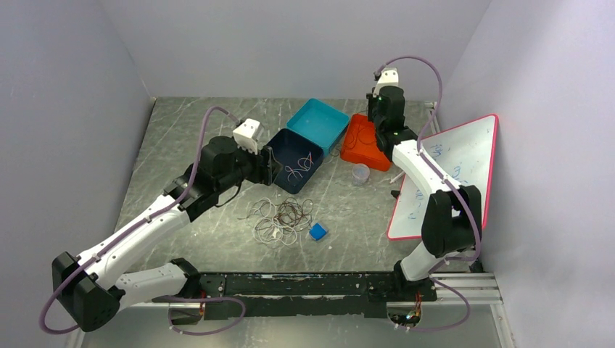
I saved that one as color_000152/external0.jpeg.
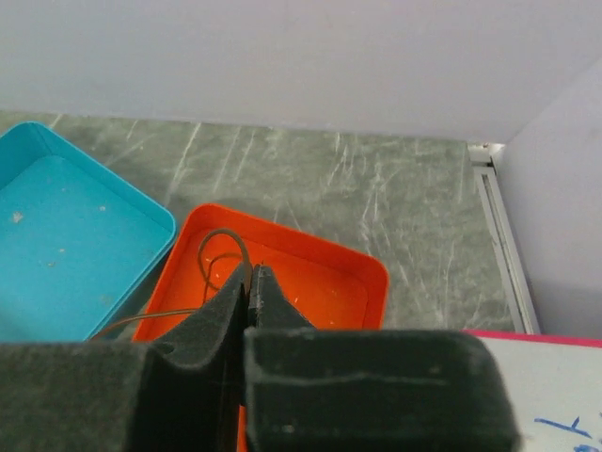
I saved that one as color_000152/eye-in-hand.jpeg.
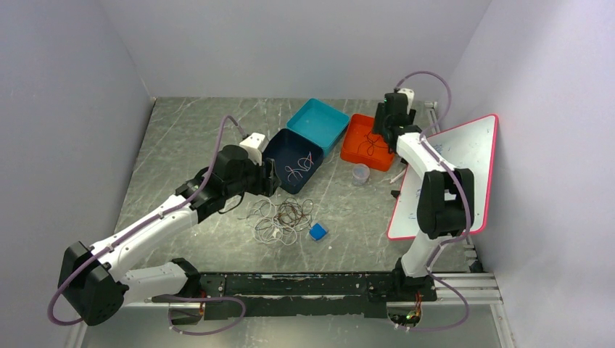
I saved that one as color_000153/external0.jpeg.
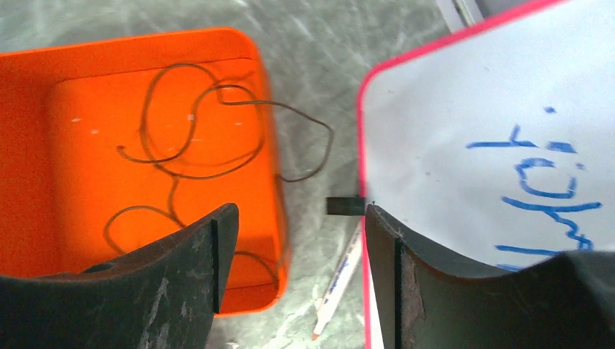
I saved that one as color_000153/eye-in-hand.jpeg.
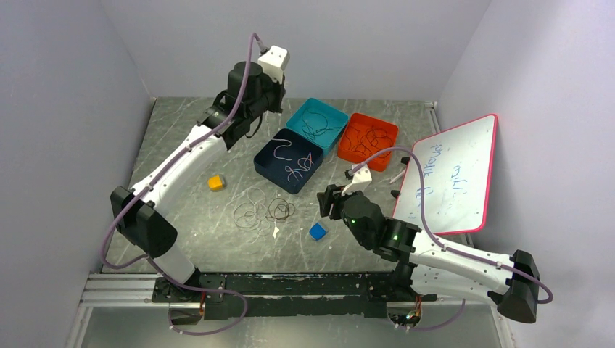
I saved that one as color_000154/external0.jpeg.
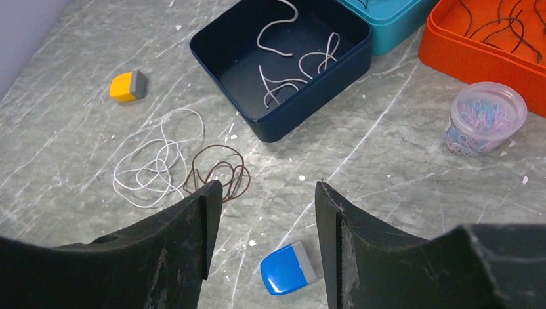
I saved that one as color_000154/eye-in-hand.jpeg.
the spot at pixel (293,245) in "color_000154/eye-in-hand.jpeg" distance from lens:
29.4 cm
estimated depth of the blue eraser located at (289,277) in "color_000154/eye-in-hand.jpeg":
28.2 cm
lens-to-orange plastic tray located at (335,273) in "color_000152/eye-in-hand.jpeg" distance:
40.6 cm
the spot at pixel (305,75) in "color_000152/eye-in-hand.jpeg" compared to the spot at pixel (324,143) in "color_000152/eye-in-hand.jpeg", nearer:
the spot at pixel (305,75) in "color_000152/eye-in-hand.jpeg"
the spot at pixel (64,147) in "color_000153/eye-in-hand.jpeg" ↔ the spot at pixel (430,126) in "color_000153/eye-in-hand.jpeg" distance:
27.9 cm
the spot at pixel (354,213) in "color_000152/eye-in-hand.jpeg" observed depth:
44.5 cm
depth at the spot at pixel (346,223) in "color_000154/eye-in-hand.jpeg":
8.6 cm
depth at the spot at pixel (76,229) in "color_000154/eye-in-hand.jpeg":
40.0 cm
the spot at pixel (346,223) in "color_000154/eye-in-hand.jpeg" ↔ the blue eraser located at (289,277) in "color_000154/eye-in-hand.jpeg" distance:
22.1 cm
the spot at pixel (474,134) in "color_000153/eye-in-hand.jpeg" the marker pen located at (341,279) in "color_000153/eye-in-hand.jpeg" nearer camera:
the spot at pixel (474,134) in "color_000153/eye-in-hand.jpeg"
